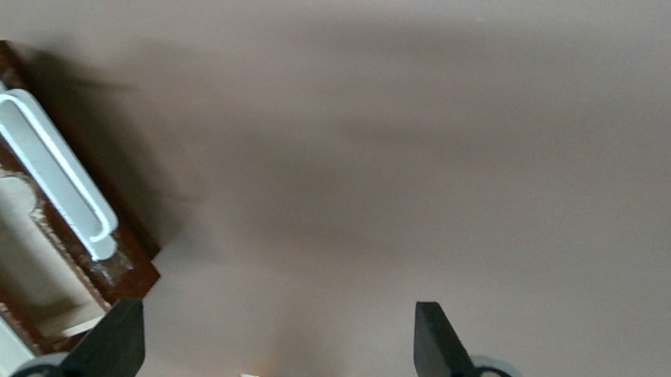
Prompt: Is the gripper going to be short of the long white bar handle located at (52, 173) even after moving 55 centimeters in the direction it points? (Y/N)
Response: N

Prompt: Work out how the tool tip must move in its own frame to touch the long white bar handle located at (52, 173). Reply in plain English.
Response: The hand-frame displacement from the fingertips to the long white bar handle located at (52, 173) is 24.2 centimeters left, 3.1 centimeters down and 29.1 centimeters forward.

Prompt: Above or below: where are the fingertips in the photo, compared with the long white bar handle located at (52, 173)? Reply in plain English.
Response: In the photo, the fingertips are below the long white bar handle located at (52, 173).

